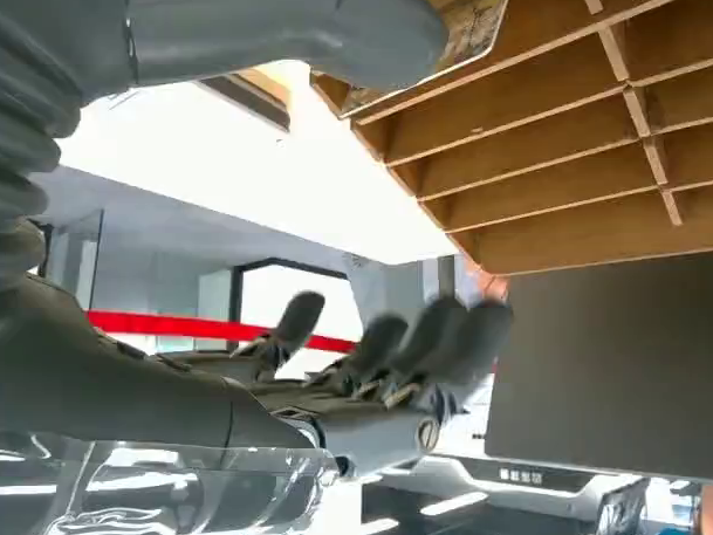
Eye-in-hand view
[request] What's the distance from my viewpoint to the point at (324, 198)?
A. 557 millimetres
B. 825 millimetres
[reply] A
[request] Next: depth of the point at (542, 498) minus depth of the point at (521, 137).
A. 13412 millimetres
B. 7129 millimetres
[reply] B
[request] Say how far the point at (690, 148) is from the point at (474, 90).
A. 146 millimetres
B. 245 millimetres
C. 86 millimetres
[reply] C
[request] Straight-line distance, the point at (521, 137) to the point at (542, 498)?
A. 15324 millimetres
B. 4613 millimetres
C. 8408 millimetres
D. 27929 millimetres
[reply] C
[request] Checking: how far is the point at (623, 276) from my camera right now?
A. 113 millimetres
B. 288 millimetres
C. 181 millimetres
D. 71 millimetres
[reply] B
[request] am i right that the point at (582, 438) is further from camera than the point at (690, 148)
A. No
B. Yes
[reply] B
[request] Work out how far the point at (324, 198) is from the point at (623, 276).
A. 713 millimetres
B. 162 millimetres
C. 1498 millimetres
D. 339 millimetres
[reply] D
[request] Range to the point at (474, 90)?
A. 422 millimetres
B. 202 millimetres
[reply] B
